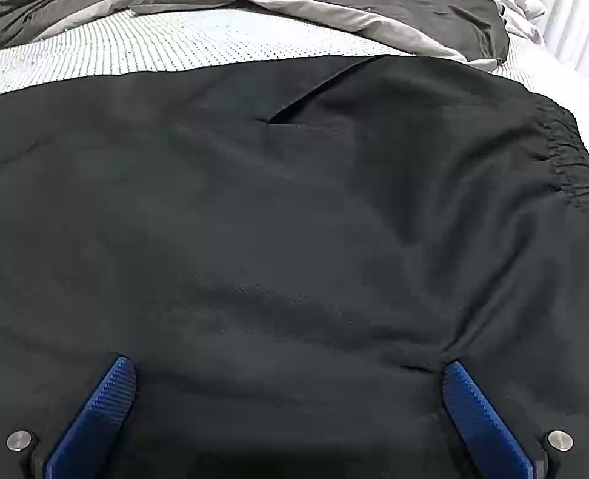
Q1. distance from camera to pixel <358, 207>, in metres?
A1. 0.145 metres

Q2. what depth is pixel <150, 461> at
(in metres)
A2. 0.080 metres

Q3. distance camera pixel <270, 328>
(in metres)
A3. 0.112 metres

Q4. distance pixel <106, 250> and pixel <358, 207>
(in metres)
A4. 0.098 metres

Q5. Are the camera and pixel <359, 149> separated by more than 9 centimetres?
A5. yes

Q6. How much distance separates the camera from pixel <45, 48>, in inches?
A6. 15.8 inches

